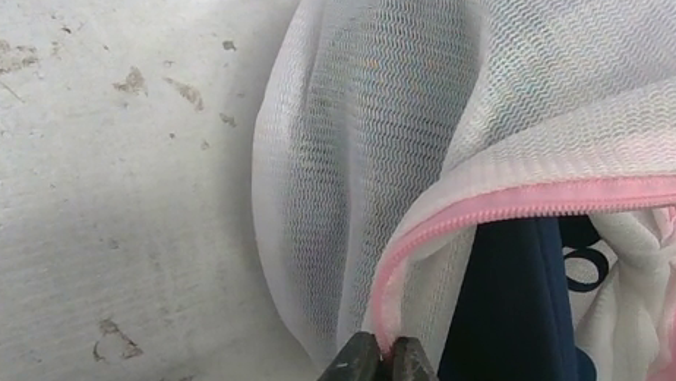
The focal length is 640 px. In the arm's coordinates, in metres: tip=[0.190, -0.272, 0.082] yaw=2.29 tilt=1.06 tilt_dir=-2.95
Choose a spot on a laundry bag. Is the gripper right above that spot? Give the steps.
Laundry bag: at (498, 137)
Going straight down, the gripper lands at: (246, 321)
Error right in the picture ≈ 0.012 m
Error up in the picture ≈ 0.048 m
Picture right, in the arm's axes = (cos(yaw), sin(yaw)) = (cos(2.29), sin(2.29)) = (-0.659, 0.752)
Picture up, in the arm's axes = (-sin(yaw), cos(yaw)) = (-0.752, -0.659)
Move = error right × picture right + error up × picture up = 0.012 × (-0.659, 0.752) + 0.048 × (-0.752, -0.659) = (-0.044, -0.023) m
Goal = tip + move = (0.190, -0.272) + (-0.044, -0.023) = (0.146, -0.295) m
Distance to move = √((-0.044)² + (-0.023)²) = 0.050 m
Lined up (within 0.02 m)? 0.050 ≥ 0.02, so no
